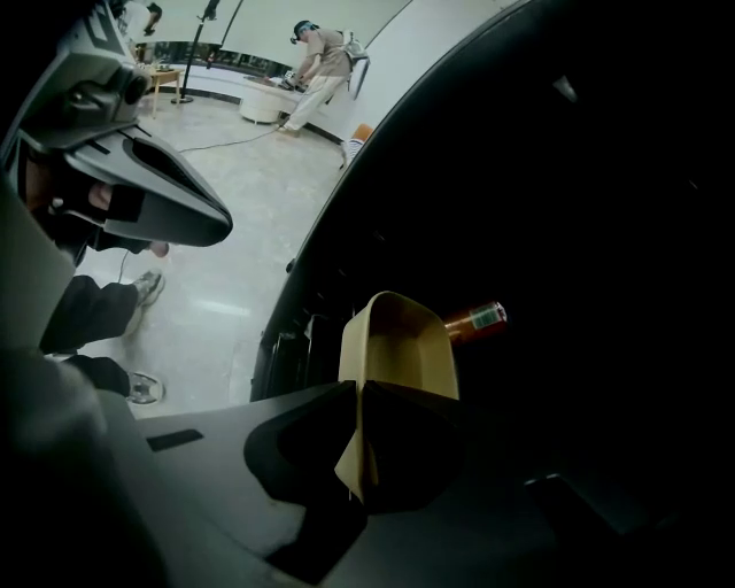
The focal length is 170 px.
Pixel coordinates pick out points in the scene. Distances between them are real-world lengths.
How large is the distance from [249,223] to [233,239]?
0.452 ft

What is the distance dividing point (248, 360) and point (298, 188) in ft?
3.742

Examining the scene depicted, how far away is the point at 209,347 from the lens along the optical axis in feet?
1.705

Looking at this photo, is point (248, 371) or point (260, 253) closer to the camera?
point (248, 371)

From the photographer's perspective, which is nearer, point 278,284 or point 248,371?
point 248,371

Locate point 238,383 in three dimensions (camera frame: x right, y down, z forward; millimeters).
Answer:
(-492, 340, 529)

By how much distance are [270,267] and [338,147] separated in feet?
6.340

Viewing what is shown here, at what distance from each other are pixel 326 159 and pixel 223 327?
1.781 meters

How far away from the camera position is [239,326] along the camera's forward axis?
24.01 inches

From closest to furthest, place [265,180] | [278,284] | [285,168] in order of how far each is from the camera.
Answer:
[278,284]
[265,180]
[285,168]

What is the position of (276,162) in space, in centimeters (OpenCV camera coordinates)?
(-72.5, -104.0, 109.4)

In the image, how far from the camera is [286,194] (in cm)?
101.6

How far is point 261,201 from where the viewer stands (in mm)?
888

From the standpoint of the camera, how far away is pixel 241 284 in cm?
67.5

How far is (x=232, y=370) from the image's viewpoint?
53.6 centimetres

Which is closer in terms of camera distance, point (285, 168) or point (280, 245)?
point (280, 245)

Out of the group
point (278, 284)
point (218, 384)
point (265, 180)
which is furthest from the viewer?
point (265, 180)

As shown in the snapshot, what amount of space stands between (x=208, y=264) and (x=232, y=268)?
0.116m

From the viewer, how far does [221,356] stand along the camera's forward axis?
1.743 ft

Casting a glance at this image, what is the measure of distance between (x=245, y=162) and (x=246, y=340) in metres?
1.250

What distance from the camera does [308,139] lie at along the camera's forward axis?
4.923 feet

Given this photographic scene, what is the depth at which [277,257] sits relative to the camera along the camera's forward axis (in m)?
0.816

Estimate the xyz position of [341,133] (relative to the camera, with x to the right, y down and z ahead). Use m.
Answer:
(-0.333, -2.040, 1.747)
